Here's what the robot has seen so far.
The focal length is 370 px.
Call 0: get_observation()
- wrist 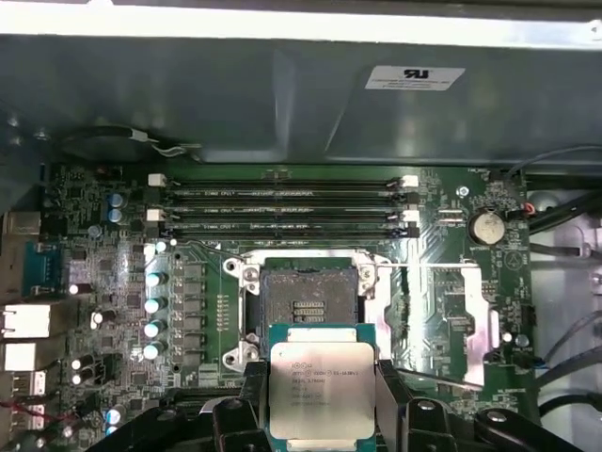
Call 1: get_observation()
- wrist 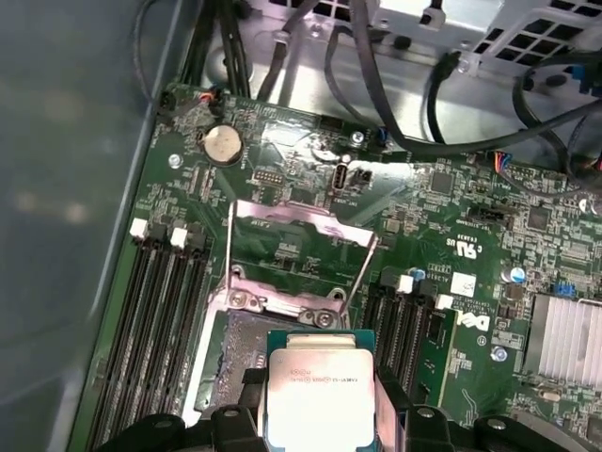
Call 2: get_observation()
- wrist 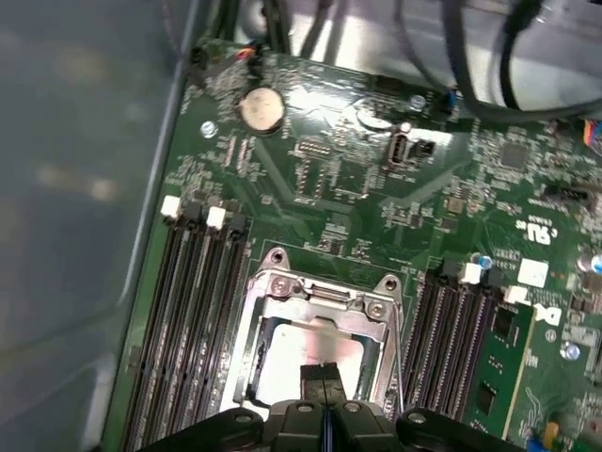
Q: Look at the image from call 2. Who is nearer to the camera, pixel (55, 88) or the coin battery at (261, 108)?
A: Pixel (55, 88) is the nearer one.
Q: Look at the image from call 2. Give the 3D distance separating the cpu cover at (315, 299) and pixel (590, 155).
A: Best guess: 15.0 centimetres.
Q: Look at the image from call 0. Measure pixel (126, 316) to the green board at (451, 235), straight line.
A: About 20.5 centimetres apart.
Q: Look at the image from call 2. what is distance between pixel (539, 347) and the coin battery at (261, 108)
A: 17.6 centimetres
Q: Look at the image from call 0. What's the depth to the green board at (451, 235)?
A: Approximately 23.6 centimetres.
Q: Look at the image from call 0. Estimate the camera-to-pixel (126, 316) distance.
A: About 22.0 centimetres.
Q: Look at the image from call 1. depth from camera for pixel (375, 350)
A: 19.6 centimetres.
